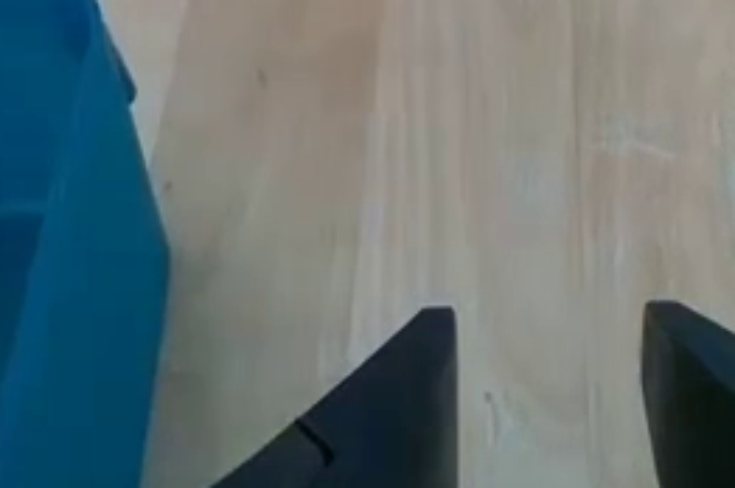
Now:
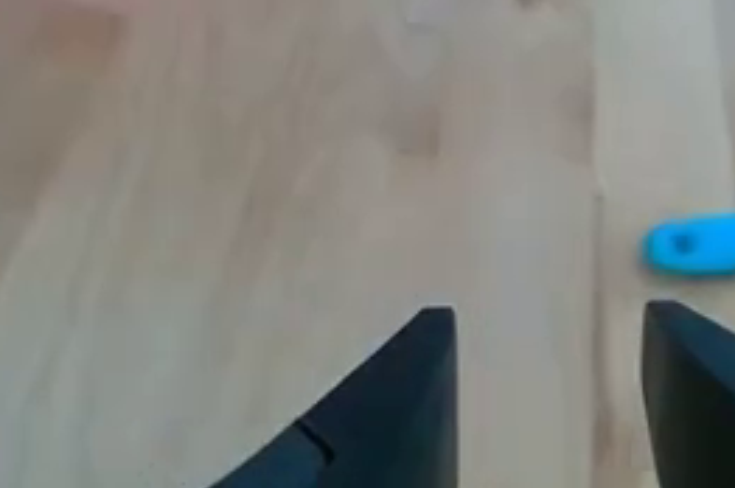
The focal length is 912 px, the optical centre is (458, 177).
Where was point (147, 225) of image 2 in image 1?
[483, 95]
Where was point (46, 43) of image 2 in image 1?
out of view
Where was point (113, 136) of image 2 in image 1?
[419, 14]
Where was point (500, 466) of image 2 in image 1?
out of view
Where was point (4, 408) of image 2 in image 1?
[413, 297]
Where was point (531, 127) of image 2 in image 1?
out of view
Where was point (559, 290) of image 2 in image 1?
out of view
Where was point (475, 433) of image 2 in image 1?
out of view
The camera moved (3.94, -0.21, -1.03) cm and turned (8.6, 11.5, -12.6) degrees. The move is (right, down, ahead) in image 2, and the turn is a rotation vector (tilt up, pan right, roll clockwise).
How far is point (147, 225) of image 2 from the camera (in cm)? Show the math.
Match in image 1: (483, 95)
Lens distortion: small
Corrected for the turn = (483, 95) rotated by (-8.6, -11.5, 12.6) degrees = (302, 219)
Disparity in x = 302 - 147 = 155 px
Pixels from centre = 302 - 458 = -156 px
Depth = (focal length * move right - pixels from centre * move ahead) / disparity = (912 * 3.94 - (-156) * (-1.03)) / 155 = (3593.28 - 160.68) / 155 = 3432.6 / 155 = 22.1 cm
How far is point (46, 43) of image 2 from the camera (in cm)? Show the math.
Match in image 1: out of view, so can't triangulate
Depth ≈ 24.5 cm
